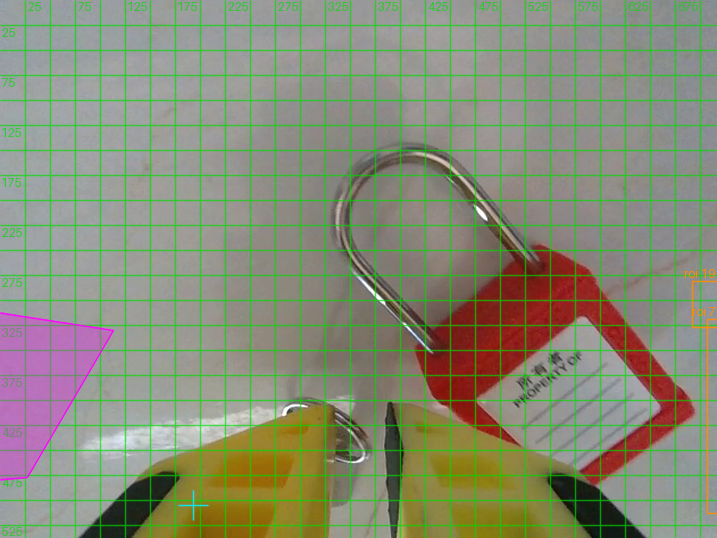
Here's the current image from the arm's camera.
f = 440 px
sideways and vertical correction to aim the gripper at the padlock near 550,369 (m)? 0.038 m to the right, then 0.015 m up.
